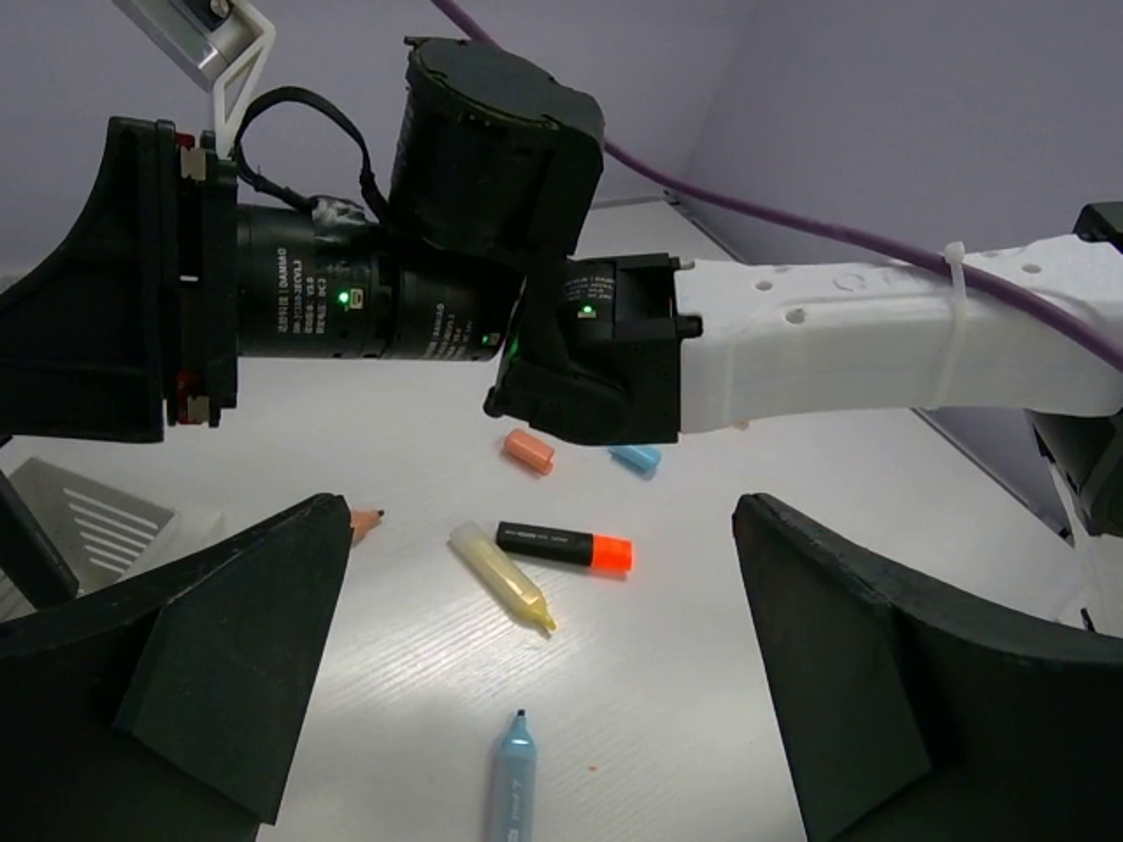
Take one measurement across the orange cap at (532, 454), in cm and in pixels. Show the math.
Real size ≈ 4.8 cm
Edge pixels: (504, 437), (553, 467)
Size in pixels = √((553 - 504)² + (467 - 437)²) = 57 px
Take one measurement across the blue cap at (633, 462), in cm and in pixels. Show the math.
Real size ≈ 3.9 cm
Edge pixels: (616, 462), (660, 462)
Size in pixels = 660 - 616 = 44 px
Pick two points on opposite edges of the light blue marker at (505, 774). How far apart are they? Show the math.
Real size ≈ 2.6 cm
Edge pixels: (490, 774), (534, 776)
Size in pixels = √((534 - 490)² + (776 - 774)²) = 44 px
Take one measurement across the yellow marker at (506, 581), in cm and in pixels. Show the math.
Real size ≈ 10.1 cm
Edge pixels: (456, 528), (551, 628)
Size in pixels = √((551 - 456)² + (628 - 528)²) = 138 px
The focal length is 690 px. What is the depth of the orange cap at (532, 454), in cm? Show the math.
Depth = focal length · real size / size in pixels = 690 · 4.8 / 57 = 58.1 cm
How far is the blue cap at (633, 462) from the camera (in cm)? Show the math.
Depth = focal length · real size / size in pixels = 690 · 3.9 / 44 = 61.2 cm
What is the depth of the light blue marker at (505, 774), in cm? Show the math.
Depth = focal length · real size / size in pixels = 690 · 2.6 / 44 = 40.8 cm
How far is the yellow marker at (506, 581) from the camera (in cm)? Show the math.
Depth = focal length · real size / size in pixels = 690 · 10.1 / 138 = 50.5 cm
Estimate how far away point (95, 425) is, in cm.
22.3
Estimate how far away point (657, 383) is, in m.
0.269
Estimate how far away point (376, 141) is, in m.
0.714
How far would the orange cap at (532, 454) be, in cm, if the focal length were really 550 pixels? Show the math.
Depth = focal length · real size / size in pixels = 550 · 4.8 / 57 = 46.3 cm
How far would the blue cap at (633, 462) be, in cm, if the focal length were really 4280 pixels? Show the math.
Depth = focal length · real size / size in pixels = 4280 · 3.9 / 44 = 379.4 cm
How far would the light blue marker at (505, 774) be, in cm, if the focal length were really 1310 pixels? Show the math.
Depth = focal length · real size / size in pixels = 1310 · 2.6 / 44 = 77.4 cm
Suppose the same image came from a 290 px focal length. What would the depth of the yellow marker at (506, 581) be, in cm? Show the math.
Depth = focal length · real size / size in pixels = 290 · 10.1 / 138 = 21.2 cm
